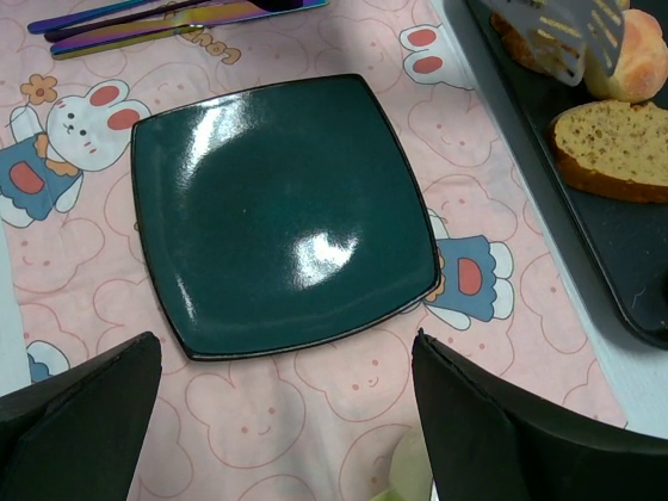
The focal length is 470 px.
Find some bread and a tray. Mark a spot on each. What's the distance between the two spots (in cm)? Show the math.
Bread: at (617, 149), depth ~ 32.9 cm
Tray: at (635, 241), depth ~ 33.5 cm
Gap across the image ~ 6.7 cm
Depth gap = 33.5 - 32.9 = 0.6 cm
Total distance = sqrt(gap across the image**2 + depth gap**2) = sqrt(6.7**2 + 0.6**2) = 6.7 cm
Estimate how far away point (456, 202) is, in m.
0.34
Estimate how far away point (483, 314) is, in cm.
31.7
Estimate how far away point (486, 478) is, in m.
0.09
